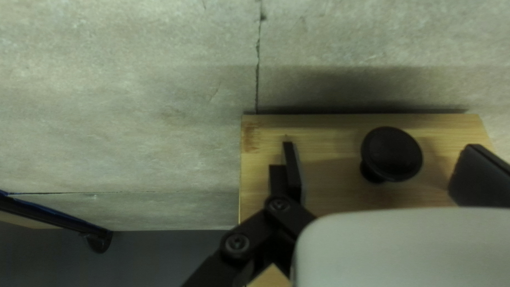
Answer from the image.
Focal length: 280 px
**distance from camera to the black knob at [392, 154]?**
Maybe 6.0 inches.

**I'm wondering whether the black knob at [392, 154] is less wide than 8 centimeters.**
Yep.

